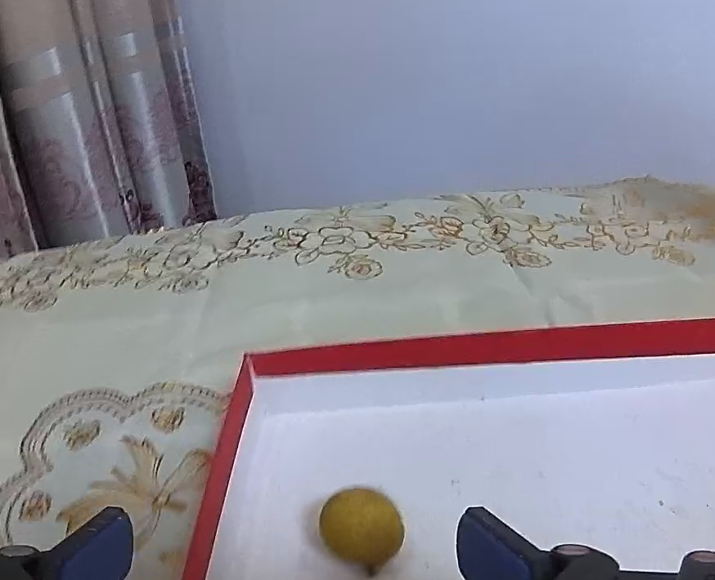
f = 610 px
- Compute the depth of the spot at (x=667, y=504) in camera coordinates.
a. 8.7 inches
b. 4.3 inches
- a
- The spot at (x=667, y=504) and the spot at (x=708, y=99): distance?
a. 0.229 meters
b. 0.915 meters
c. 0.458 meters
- b
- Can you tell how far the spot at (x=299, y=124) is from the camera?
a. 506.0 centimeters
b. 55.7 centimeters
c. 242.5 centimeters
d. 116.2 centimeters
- d
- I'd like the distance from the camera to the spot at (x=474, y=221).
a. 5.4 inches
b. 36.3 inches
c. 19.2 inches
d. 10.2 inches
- c
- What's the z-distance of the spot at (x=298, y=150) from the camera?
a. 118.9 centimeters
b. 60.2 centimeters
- a
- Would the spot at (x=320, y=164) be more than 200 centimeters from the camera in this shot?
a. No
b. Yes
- a
